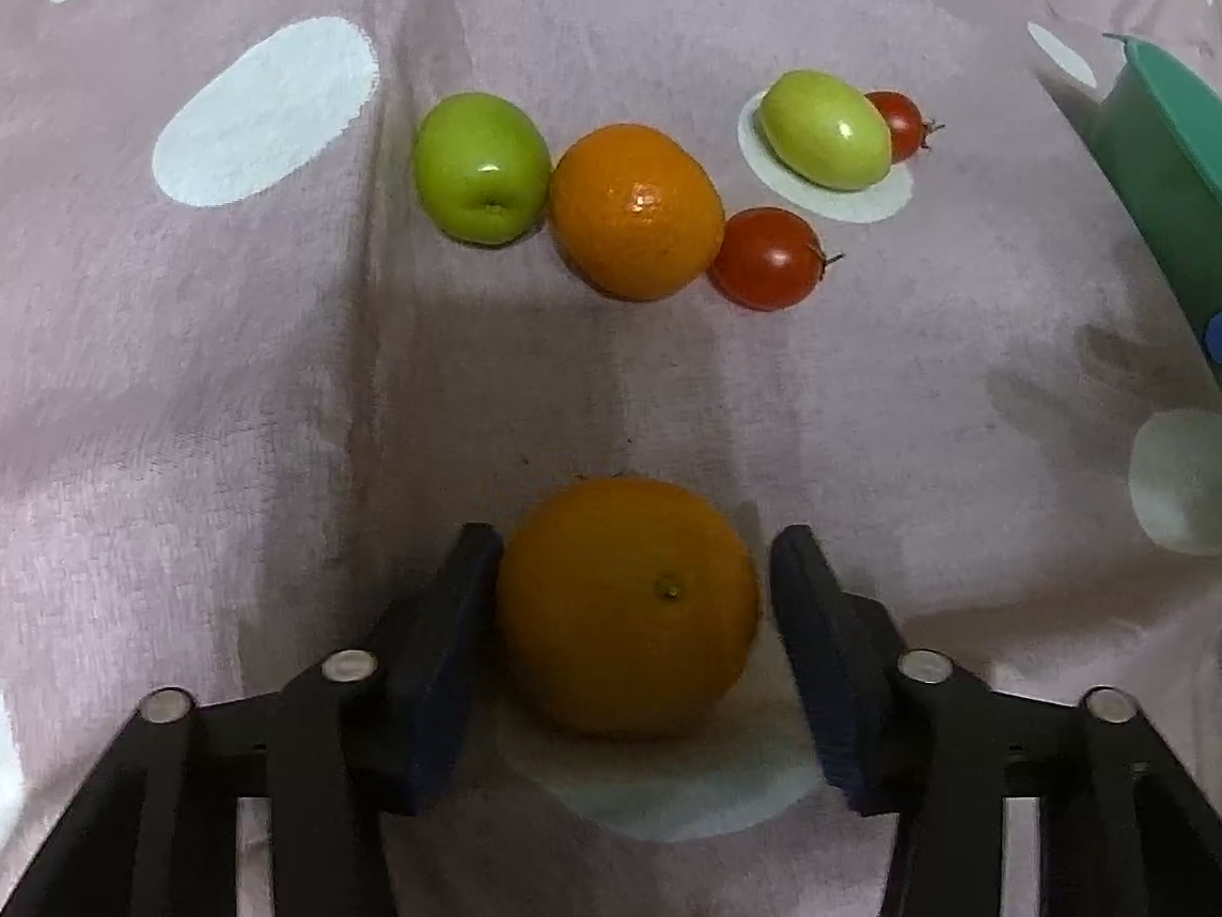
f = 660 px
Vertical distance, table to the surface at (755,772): 33mm
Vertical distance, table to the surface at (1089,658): 34mm
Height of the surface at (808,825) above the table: 33mm
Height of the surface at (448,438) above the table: 0mm
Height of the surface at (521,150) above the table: 22mm
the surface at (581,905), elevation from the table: 32mm
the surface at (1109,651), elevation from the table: 35mm
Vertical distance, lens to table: 135mm
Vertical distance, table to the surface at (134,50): 0mm
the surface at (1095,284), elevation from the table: 19mm
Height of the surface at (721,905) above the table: 31mm
